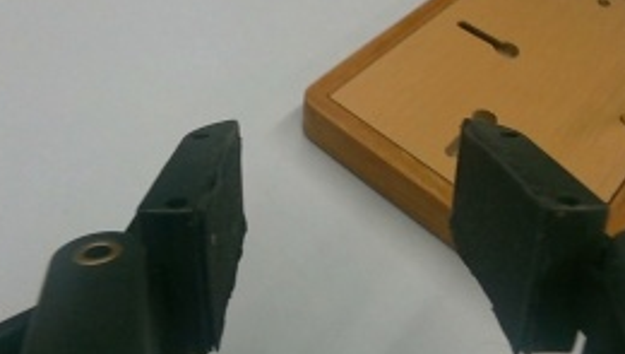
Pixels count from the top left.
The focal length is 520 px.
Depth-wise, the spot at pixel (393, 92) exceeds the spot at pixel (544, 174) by 12.6 centimeters.
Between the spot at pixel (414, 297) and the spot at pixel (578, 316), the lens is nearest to the spot at pixel (578, 316).
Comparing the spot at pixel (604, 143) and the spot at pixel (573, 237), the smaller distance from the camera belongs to the spot at pixel (573, 237).
